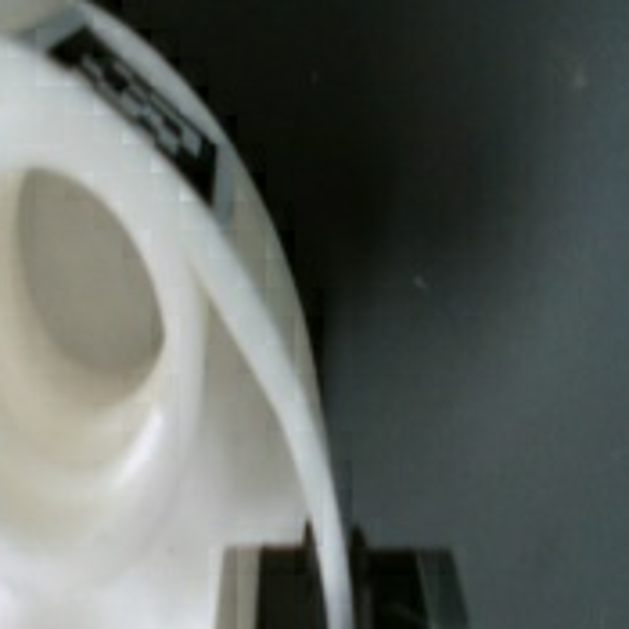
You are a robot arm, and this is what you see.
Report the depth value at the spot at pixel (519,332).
4.1 inches.
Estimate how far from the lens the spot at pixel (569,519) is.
4.5 inches.
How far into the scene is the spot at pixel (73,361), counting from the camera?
4.3 inches.
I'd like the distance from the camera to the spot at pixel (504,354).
4.2 inches.
